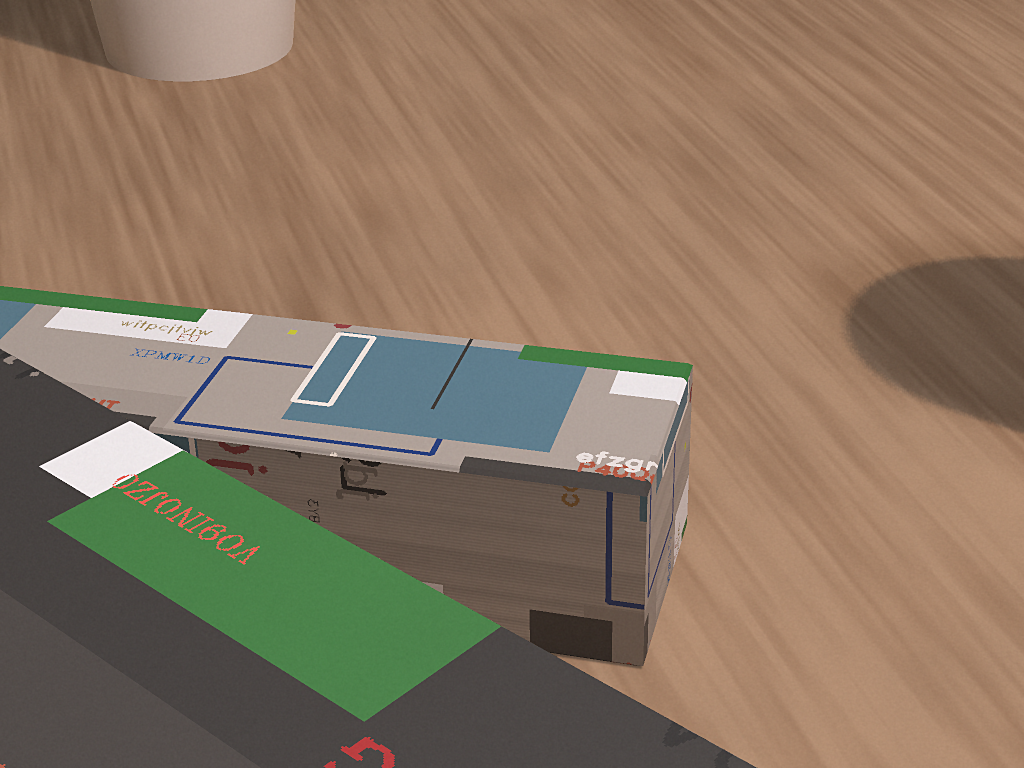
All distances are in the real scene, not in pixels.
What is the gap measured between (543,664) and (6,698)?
0.182ft

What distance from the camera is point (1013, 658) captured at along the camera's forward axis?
33.1 centimetres

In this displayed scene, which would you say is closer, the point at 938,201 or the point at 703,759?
the point at 703,759

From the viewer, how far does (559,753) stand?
0.182m

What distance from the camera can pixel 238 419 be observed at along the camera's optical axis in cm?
33.3

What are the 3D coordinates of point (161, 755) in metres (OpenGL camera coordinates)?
(-0.035, -0.037, -0.183)

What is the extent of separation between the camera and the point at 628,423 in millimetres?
329

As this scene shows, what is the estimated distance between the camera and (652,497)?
0.317 meters

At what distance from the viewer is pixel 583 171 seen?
51.5cm

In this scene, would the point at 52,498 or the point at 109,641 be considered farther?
the point at 52,498

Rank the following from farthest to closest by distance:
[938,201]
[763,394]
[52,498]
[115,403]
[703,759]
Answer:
[938,201] > [763,394] > [115,403] > [52,498] > [703,759]

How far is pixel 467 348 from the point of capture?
354 millimetres

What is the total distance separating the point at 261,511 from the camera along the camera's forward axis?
21.9 centimetres

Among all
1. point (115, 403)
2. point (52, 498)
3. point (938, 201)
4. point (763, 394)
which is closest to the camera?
point (52, 498)

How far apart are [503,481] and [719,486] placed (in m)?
0.077

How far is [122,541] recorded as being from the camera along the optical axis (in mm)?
215

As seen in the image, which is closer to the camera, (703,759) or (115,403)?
(703,759)

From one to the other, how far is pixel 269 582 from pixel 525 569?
12.2 cm

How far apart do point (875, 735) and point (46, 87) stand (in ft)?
1.203

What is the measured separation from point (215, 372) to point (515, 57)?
10.67 inches

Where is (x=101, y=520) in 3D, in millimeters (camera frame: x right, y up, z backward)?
(-48, -16, -218)

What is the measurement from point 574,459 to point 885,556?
0.246 ft

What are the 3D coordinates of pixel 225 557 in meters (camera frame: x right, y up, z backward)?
(-0.033, -0.020, -0.212)
